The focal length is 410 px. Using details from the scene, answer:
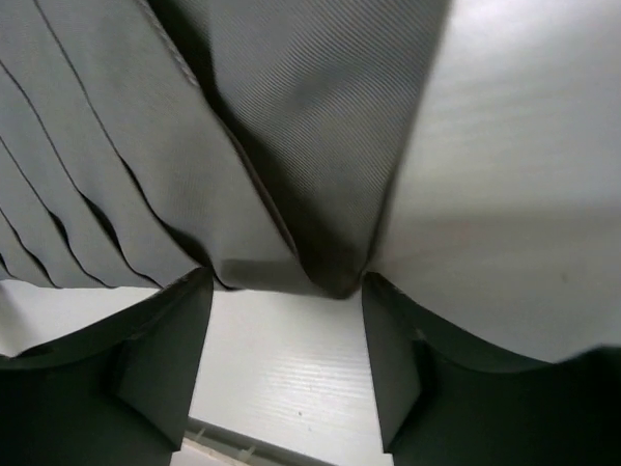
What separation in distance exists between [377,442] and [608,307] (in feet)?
0.442

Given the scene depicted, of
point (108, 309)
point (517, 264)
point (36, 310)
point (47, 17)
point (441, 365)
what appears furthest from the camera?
point (36, 310)

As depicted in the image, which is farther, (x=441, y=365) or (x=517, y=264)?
(x=517, y=264)

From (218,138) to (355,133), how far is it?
0.159 feet

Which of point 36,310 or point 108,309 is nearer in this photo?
point 108,309

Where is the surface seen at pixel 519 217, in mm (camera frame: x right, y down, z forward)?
(58, -4, 114)

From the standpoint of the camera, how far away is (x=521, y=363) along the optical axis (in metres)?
0.067

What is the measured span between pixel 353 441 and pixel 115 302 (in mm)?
181

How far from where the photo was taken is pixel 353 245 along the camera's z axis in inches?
5.52

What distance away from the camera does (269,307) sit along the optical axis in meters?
0.195

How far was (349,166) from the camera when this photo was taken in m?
0.125

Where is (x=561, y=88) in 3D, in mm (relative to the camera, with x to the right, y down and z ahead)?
(58, -33, 94)

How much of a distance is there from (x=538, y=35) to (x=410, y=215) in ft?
0.191

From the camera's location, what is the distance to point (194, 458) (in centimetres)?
35.6

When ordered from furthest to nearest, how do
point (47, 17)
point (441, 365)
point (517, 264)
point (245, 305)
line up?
point (245, 305) > point (47, 17) > point (517, 264) > point (441, 365)

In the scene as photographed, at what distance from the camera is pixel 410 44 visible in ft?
0.333

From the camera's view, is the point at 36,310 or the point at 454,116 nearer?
the point at 454,116

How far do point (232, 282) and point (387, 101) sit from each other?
101 mm

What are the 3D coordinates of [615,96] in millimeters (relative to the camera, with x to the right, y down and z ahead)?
(67, -30, 90)

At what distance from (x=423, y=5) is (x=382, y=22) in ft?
0.033

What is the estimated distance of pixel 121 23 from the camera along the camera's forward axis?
5.19 inches

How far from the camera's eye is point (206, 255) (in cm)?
17.4

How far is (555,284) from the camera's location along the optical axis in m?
0.119
